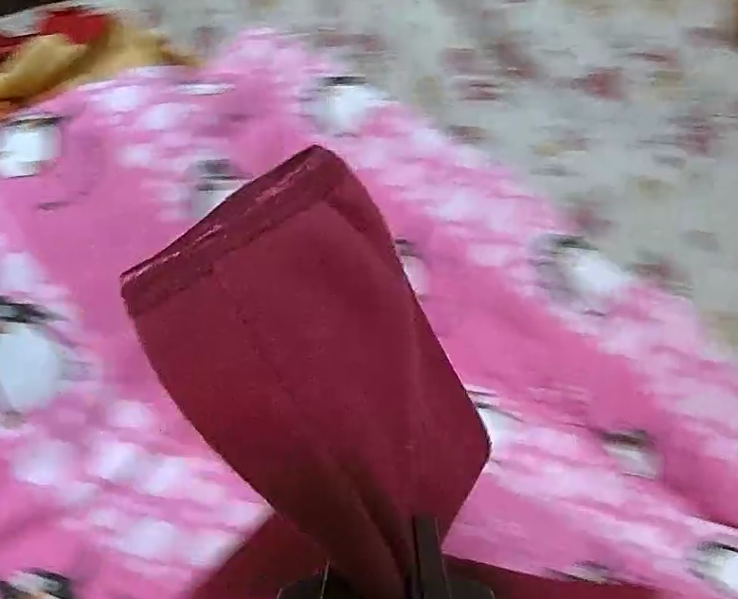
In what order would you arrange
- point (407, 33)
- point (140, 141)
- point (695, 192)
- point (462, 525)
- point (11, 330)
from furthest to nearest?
point (407, 33) → point (695, 192) → point (140, 141) → point (462, 525) → point (11, 330)

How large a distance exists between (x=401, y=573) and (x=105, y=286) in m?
0.21

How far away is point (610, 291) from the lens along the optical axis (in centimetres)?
32.6

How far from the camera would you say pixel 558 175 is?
376mm

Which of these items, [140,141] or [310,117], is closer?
[140,141]

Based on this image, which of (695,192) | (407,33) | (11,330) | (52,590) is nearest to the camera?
(52,590)

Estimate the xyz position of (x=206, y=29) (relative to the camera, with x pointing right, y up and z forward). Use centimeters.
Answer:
(-14.0, 23.7, 45.5)

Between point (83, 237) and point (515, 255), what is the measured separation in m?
0.24

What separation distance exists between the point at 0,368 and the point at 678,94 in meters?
0.43

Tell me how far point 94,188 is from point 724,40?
41.6cm

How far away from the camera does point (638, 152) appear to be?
0.37m

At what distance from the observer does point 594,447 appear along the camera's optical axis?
1.073ft

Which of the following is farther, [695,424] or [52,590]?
[695,424]

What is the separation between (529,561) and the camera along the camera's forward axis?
0.24 meters

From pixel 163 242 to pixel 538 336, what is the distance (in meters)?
0.22

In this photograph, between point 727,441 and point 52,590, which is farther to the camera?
point 727,441

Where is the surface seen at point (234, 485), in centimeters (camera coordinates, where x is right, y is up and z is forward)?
(-6.0, -8.1, 24.4)

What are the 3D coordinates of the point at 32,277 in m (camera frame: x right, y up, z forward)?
(-0.146, 0.014, 0.224)

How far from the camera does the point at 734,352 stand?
326 millimetres

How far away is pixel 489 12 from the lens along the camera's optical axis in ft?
1.31

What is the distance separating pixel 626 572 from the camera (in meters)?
0.26

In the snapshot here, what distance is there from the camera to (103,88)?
0.931 feet

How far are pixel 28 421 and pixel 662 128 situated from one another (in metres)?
0.42
